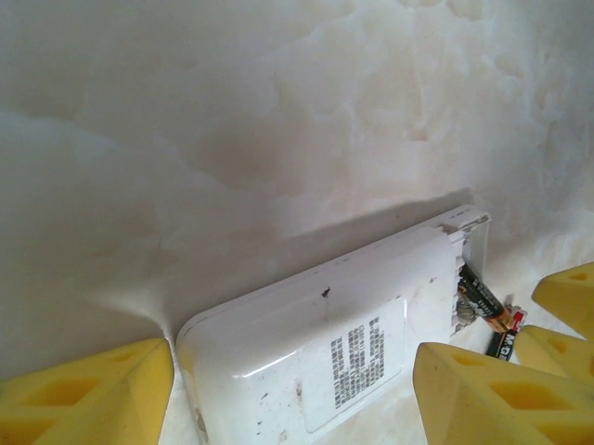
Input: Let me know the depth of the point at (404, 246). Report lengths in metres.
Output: 0.122 metres
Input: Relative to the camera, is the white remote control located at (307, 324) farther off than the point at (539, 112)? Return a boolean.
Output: false
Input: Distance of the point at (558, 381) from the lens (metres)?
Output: 0.069 metres
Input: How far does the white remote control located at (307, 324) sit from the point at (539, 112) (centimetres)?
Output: 15.7 centimetres
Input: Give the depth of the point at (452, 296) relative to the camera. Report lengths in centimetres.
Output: 13.3 centimetres
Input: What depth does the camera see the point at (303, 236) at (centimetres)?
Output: 11.0 centimetres
